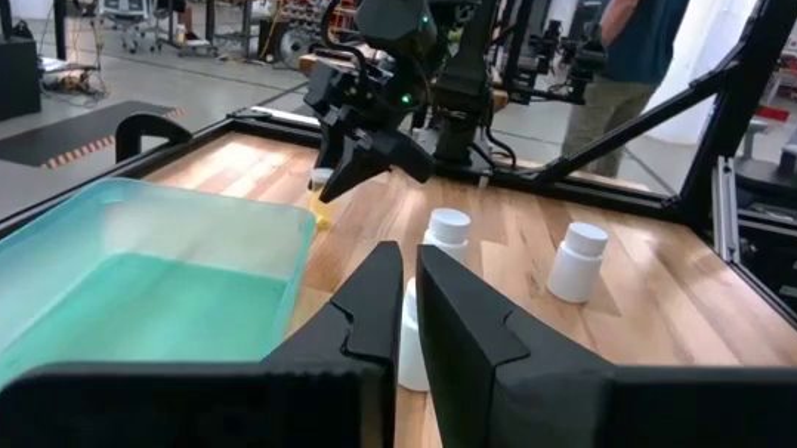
Question: Suppose the picture is spun 180°: on which side of the white bottle at 448,226 does the small yellowish bottle at 317,182 land, right or left?
Answer: Right.

Question: Suppose the white bottle at 448,226 got nudged directly away from the small yellowish bottle at 317,182. Would it move to the left or right in the image?
Answer: Right.

